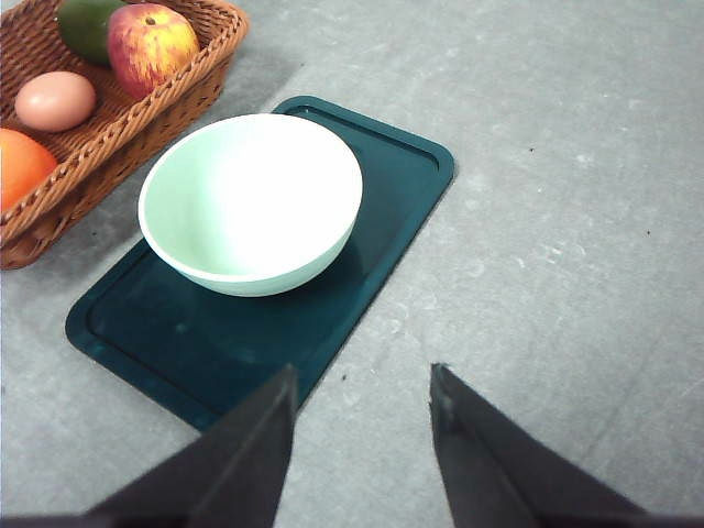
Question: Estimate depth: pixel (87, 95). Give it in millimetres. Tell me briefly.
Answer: The distance between the lens and pixel (87, 95) is 398 millimeters.

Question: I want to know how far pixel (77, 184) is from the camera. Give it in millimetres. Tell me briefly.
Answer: Looking through the camera, pixel (77, 184) is about 317 millimeters away.

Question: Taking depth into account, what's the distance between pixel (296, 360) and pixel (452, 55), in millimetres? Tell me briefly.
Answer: A string stretched from pixel (296, 360) to pixel (452, 55) would measure 330 millimeters.

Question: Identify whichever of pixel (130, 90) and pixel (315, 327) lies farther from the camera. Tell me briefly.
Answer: Between pixel (315, 327) and pixel (130, 90), the one that lies farther from the camera is pixel (130, 90).

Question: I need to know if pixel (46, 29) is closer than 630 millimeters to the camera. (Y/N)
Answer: Y.

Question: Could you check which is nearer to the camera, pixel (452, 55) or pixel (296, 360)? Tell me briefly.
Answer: Of pixel (452, 55) and pixel (296, 360), the lower depth value goes to pixel (296, 360).

